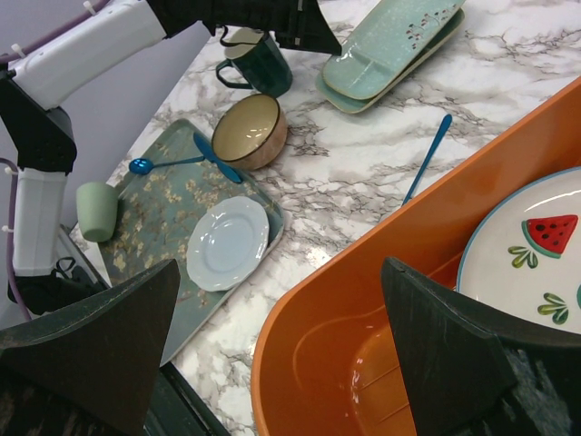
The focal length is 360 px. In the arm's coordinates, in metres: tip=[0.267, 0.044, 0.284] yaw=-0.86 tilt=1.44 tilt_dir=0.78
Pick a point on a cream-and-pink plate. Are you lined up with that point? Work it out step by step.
Cream-and-pink plate: pixel (521, 259)
Where the gripper would land if it went straight down: (415, 363)
Offset right in the picture ≈ 0.109 m
Offset up in the picture ≈ 0.056 m
Picture right, in the arm's axes = (cos(yaw), sin(yaw)) = (cos(-0.86), sin(-0.86)) = (0.652, -0.758)
Picture up, in the arm's axes = (-sin(yaw), cos(yaw)) = (0.758, 0.652)
Move = offset right * picture right + offset up * picture up = 0.109 * (0.652, -0.758) + 0.056 * (0.758, 0.652) = (0.114, -0.046) m
New position = tip + move = (0.267, 0.044) + (0.114, -0.046) = (0.381, -0.002) m
Distance to move = sqrt(0.114^2 + (-0.046)^2) = 0.123 m
Lined up (within 0.02 m)? 0.123 >= 0.02, so no
